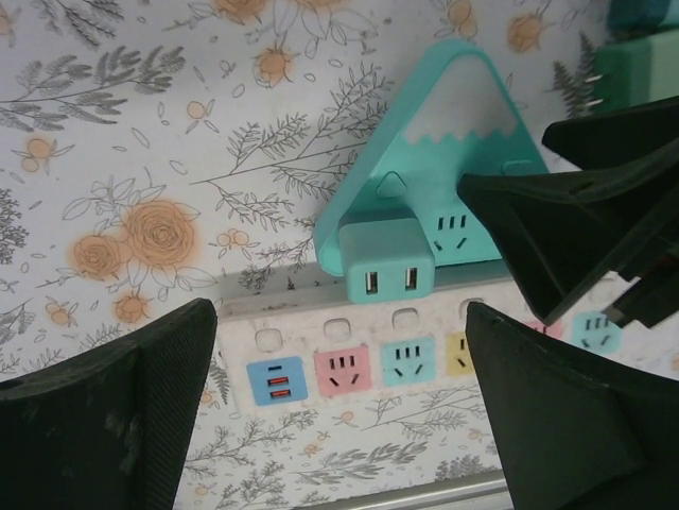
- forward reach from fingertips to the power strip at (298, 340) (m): 0.042
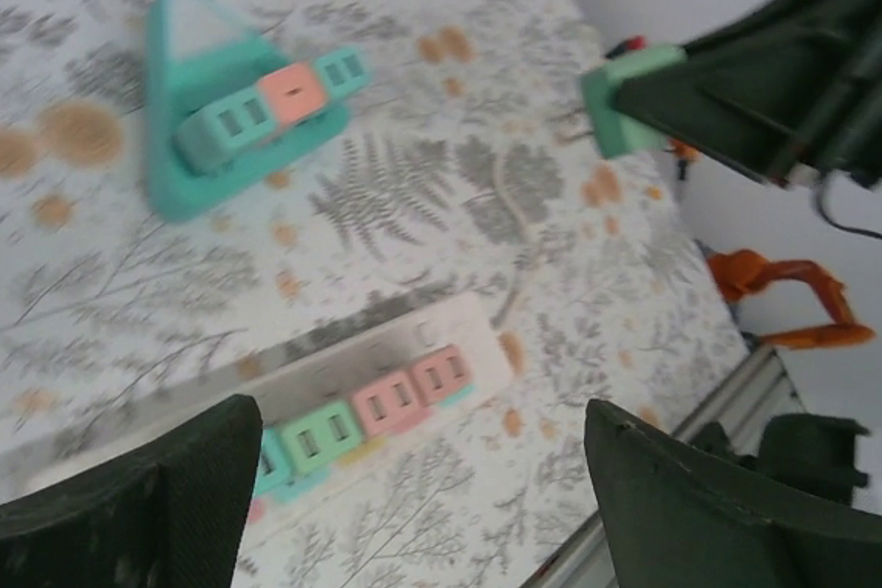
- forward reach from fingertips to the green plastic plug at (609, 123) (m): 0.182
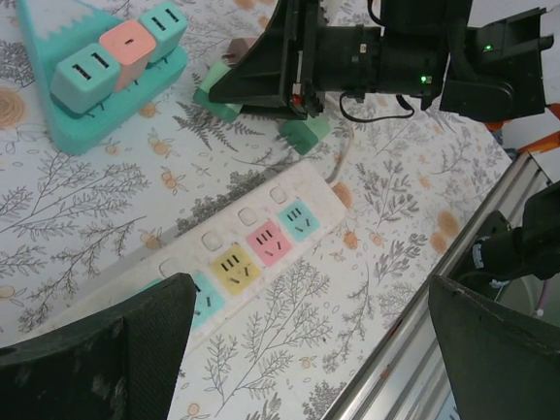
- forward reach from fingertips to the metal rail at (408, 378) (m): 0.062
